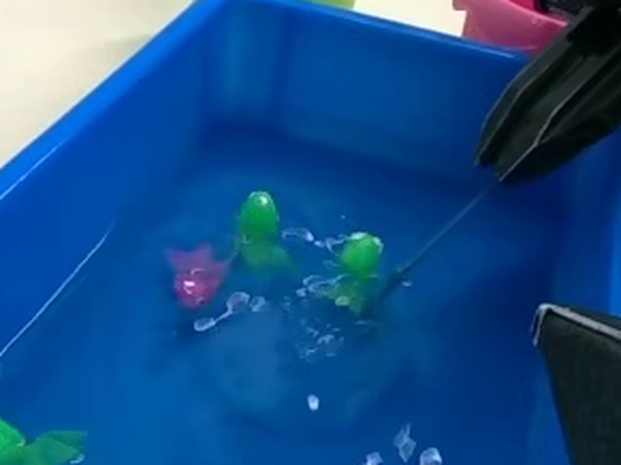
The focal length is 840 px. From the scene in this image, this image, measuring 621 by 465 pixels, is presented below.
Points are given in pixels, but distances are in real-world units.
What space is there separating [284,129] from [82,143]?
14.5 centimetres

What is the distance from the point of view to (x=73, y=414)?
0.25 meters

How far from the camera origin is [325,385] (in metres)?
0.28

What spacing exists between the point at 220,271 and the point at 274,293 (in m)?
0.02

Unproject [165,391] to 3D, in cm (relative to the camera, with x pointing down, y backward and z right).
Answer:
(5.1, -26.5, -4.7)

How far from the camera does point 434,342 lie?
303 millimetres

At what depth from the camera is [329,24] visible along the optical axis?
374 mm

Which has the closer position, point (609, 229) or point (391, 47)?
point (609, 229)

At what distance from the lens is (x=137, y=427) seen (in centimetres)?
25.1

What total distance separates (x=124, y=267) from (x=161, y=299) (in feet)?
0.07

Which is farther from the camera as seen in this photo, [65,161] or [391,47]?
[391,47]

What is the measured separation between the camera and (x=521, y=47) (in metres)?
0.36

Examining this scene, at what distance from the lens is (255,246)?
33.0 centimetres

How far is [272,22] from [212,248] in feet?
0.38

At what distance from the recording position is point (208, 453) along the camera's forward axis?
0.25 metres

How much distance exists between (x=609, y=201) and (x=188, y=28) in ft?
0.58

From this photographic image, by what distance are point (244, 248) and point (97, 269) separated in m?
0.06

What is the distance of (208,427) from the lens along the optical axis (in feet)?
0.84

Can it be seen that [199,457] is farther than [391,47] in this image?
No

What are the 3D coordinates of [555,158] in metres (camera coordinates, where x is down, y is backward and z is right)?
(-0.025, -0.295, 0.082)

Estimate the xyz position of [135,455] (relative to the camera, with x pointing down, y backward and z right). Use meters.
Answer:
(0.066, -0.242, -0.052)
